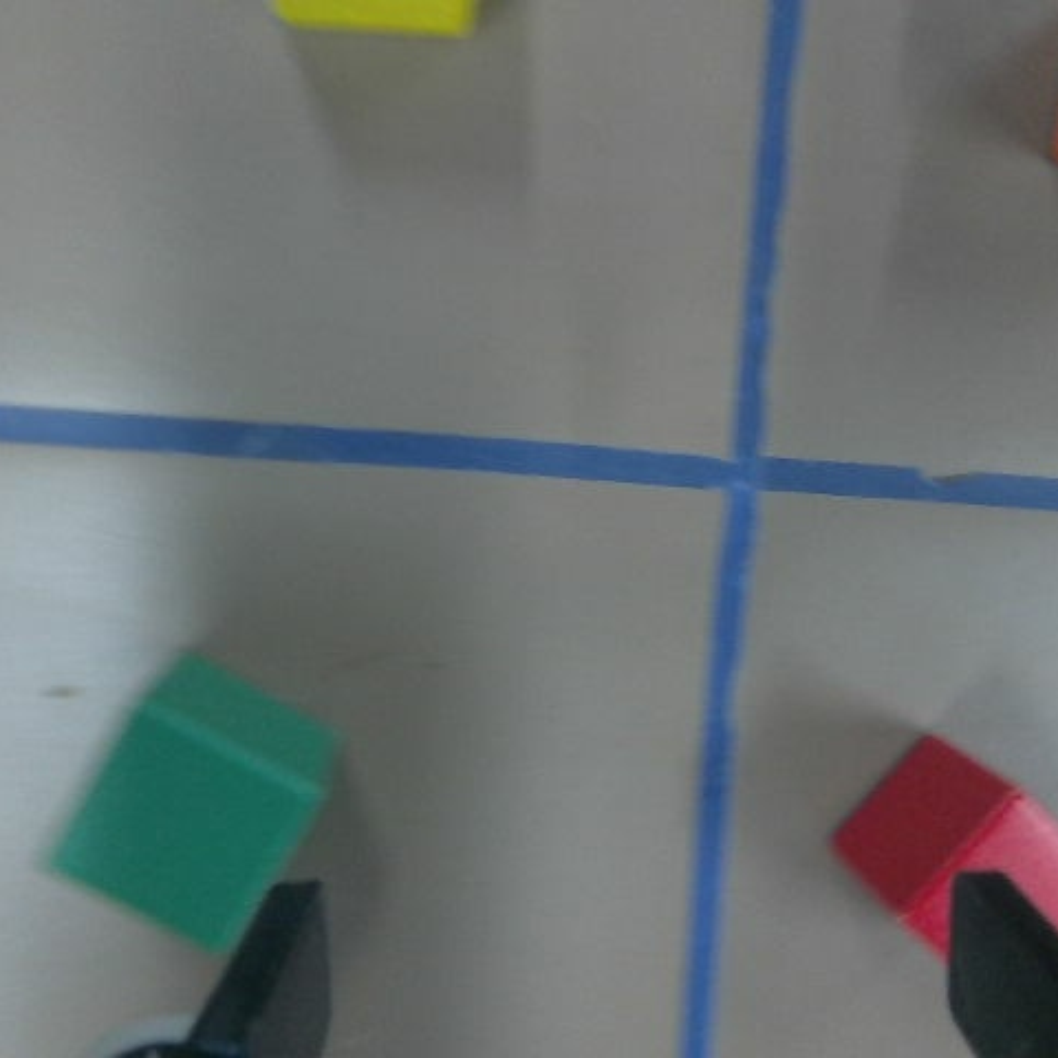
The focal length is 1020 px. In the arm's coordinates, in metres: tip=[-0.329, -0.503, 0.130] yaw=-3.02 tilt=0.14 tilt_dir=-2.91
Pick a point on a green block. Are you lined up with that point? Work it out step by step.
Green block: at (208, 787)
Where the gripper would land: (528, 681)
Error right in the image ≈ -0.083 m
Error up in the image ≈ -0.010 m
Image right, in the arm's axes = (cos(yaw), sin(yaw)) = (cos(-3.02), sin(-3.02)) = (-0.993, -0.121)
Image up, in the arm's axes = (-sin(yaw), cos(yaw)) = (0.121, -0.993)
Move = error right · image right + error up · image up = -0.083 · (-0.993, -0.121) + (-0.010) · (0.121, -0.993) = (0.081, 0.020) m
Goal = tip + move = (-0.329, -0.503) + (0.081, 0.020) = (-0.248, -0.483) m
Length of the move = √(0.081² + 0.020²) = 0.083 m
Lined up (within 0.02 m)? 0.083 ≥ 0.02, so no
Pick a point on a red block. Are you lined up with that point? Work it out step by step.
Red block: at (944, 816)
Where the gripper would land: (528, 681)
Error right in the image ≈ 0.114 m
Error up in the image ≈ -0.037 m
Image right, in the arm's axes = (cos(yaw), sin(yaw)) = (cos(-3.02), sin(-3.02)) = (-0.993, -0.121)
Image up, in the arm's axes = (-sin(yaw), cos(yaw)) = (0.121, -0.993)
Move = error right · image right + error up · image up = 0.114 · (-0.993, -0.121) + (-0.037) · (0.121, -0.993) = (-0.118, 0.023) m
Goal = tip + move = (-0.329, -0.503) + (-0.118, 0.023) = (-0.447, -0.480) m
Length of the move = √((-0.118)² + 0.023²) = 0.120 m
Lined up (within 0.02 m)? 0.120 ≥ 0.02, so no
